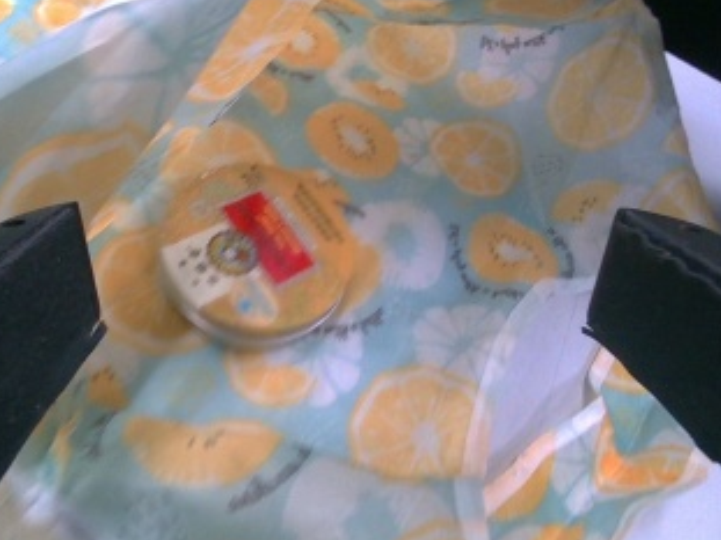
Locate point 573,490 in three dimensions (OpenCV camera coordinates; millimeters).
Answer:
(79, 83, 198)

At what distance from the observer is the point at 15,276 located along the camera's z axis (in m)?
0.063

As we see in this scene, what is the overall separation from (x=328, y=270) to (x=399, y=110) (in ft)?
0.418

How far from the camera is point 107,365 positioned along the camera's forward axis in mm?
160

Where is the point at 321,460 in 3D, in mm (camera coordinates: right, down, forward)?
(-14, 65, 171)

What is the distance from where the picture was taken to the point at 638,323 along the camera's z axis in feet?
0.262

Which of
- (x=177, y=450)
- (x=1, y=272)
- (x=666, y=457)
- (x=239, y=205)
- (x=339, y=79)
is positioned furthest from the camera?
(x=339, y=79)

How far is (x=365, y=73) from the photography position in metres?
0.277

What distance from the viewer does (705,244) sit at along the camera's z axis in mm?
74

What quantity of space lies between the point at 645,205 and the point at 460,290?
0.099m

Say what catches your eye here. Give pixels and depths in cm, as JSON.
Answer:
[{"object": "round tin", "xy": [260, 270], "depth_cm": 17.1}]

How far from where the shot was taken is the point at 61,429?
145 millimetres

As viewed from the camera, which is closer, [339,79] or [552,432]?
[552,432]

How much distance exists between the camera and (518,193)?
26.7 centimetres

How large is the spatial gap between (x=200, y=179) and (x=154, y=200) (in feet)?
0.092

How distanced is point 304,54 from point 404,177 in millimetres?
90

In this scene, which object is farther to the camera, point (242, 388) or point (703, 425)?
point (242, 388)

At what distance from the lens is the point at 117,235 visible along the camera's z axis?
0.182m
